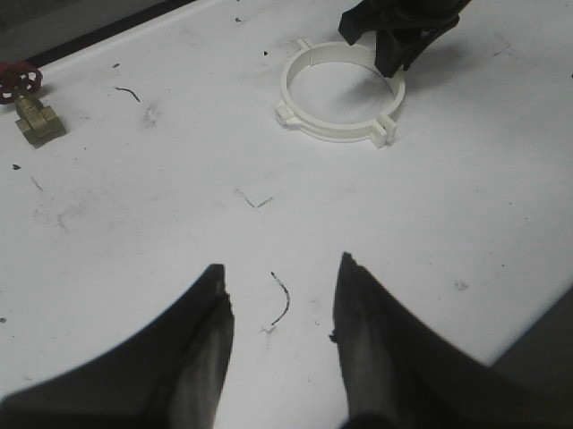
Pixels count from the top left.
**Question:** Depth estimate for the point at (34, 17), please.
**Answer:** approximately 440 mm

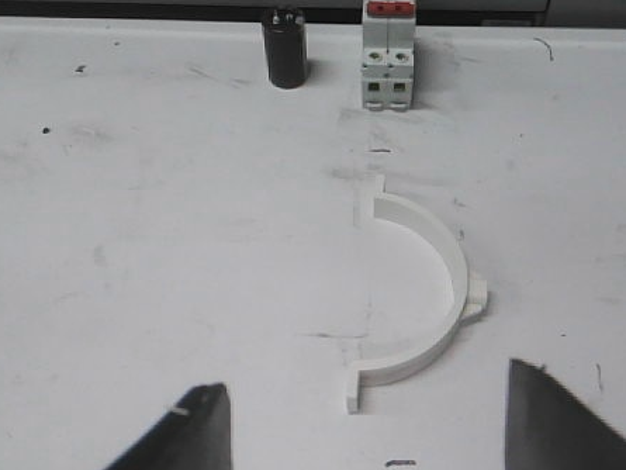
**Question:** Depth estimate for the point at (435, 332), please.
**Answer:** approximately 371 mm

